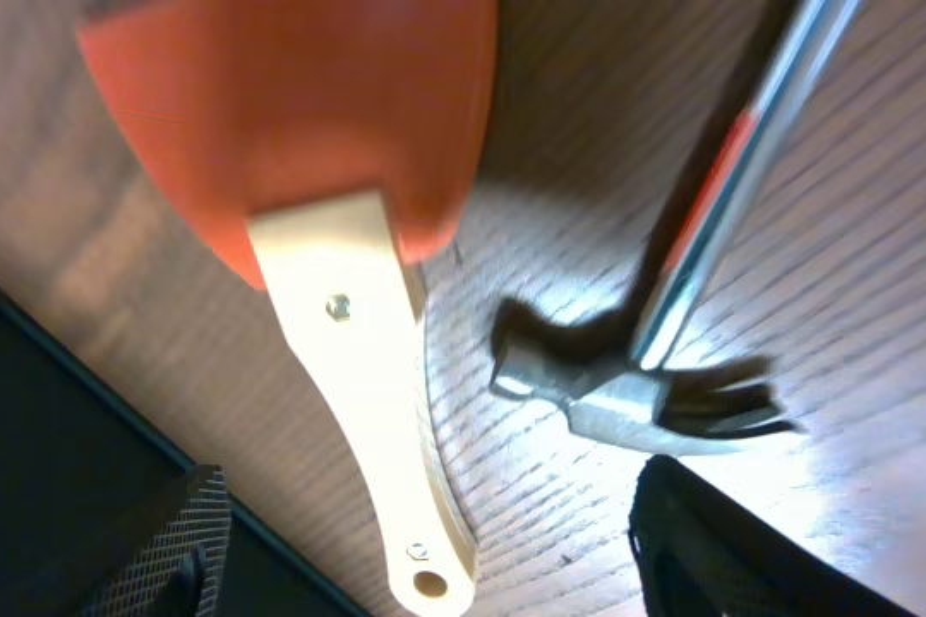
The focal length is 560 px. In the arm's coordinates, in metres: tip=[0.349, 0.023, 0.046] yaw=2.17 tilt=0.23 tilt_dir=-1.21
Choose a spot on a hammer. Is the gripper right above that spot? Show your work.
Hammer: at (642, 408)
Going straight down, the gripper lands at: (450, 357)
Offset right in the picture ≈ 0.047 m
Offset up in the picture ≈ -0.003 m
Picture right, in the arm's axes = (cos(yaw), sin(yaw)) = (cos(2.17), sin(2.17)) = (-0.564, 0.826)
Picture up, in the arm's axes = (-sin(yaw), cos(yaw)) = (-0.826, -0.564)
Move = offset right × picture right + offset up × picture up = 0.047 × (-0.564, 0.826) + (-0.003) × (-0.826, -0.564) = (-0.024, 0.041) m
Goal = tip + move = (0.349, 0.023) + (-0.024, 0.041) = (0.325, 0.064) m
Distance to move = √((-0.024)² + 0.041²) = 0.048 m
Lined up (within 0.02 m)? 0.048 ≥ 0.02, so no
